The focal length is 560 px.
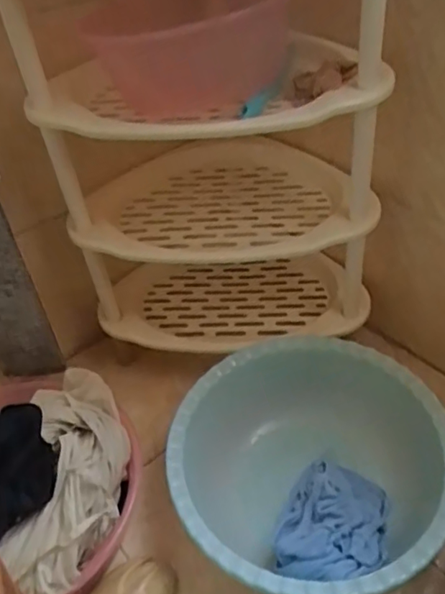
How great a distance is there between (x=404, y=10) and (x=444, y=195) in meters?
0.253

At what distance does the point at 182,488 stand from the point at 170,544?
11.4 centimetres

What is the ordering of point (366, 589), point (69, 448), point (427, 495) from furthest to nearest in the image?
point (427, 495), point (69, 448), point (366, 589)

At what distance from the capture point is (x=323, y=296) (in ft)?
3.322

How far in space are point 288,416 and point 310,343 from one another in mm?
117

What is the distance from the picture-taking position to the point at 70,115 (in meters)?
0.670

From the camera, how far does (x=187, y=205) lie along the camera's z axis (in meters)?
0.910

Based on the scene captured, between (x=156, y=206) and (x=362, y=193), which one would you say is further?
(x=156, y=206)

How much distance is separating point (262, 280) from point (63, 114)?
505 millimetres

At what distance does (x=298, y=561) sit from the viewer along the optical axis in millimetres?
695

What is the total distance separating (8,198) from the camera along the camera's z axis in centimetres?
87.4

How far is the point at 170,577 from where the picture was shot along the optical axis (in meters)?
0.753

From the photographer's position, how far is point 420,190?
2.719 ft

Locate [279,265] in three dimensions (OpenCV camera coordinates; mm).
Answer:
(109, -60, 1079)

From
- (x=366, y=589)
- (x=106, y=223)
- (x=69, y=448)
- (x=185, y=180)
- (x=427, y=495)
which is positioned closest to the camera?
(x=366, y=589)

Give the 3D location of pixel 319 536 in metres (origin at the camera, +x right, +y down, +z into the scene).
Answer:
(0.119, 0.292, 0.692)

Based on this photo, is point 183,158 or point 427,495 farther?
point 183,158

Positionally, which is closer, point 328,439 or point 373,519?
point 373,519

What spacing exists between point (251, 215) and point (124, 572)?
534mm

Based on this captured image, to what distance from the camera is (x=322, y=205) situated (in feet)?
2.890

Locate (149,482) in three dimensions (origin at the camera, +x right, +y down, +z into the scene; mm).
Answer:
(-108, 276, 849)

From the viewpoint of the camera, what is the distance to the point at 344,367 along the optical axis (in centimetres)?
83.0

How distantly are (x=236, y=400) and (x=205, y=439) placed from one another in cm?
7.1
